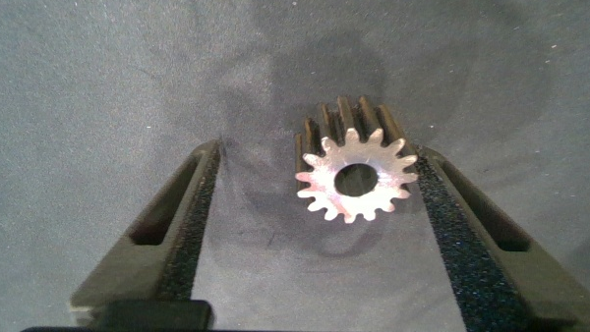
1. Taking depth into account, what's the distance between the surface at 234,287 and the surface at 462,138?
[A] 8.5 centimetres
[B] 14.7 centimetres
B
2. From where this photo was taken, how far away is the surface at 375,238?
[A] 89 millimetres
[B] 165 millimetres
B
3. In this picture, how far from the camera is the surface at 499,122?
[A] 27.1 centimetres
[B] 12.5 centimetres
B
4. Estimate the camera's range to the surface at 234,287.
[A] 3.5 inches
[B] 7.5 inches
B
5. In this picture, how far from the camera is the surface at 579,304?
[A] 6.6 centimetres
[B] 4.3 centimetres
A
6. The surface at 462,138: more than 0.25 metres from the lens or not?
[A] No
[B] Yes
A
